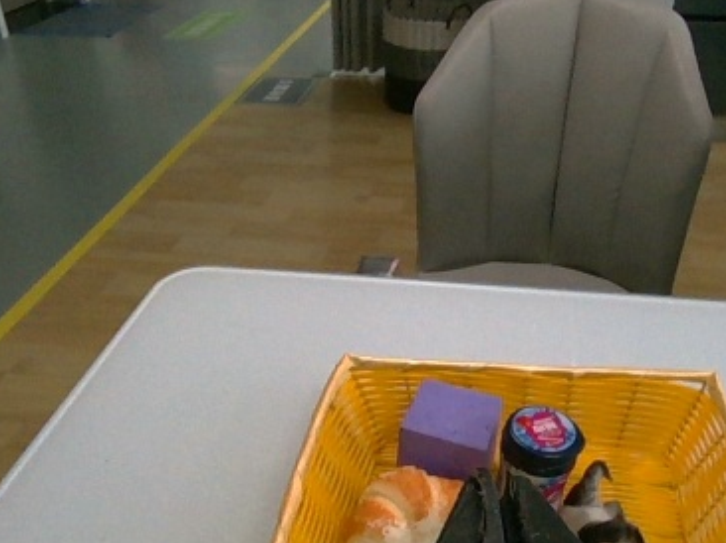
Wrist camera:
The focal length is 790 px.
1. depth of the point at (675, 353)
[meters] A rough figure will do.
Approximately 0.70 meters
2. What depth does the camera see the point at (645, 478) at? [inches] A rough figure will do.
Approximately 21 inches
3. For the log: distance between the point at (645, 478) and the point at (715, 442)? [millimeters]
Approximately 57 millimeters
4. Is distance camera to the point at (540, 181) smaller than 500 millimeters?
No
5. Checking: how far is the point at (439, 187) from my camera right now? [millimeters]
Approximately 1261 millimeters
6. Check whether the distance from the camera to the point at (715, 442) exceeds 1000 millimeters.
No
